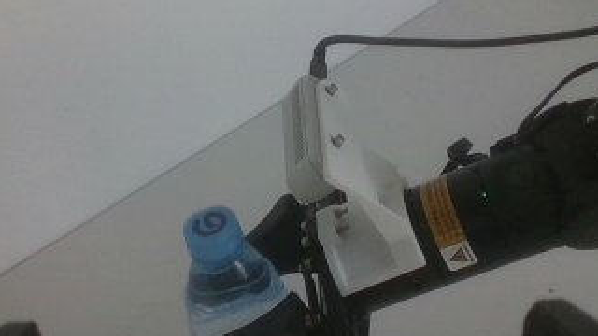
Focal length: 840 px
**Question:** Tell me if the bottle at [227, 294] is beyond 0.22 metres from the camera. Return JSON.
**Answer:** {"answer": true}

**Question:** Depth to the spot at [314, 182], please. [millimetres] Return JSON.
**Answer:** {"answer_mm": 411}

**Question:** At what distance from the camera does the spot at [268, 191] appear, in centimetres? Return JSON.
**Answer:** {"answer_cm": 74}

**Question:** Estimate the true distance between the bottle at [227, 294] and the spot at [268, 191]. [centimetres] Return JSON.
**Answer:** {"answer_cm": 28}

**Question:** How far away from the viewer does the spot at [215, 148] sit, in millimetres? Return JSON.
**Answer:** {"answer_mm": 800}

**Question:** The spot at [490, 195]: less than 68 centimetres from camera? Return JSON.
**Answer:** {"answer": true}

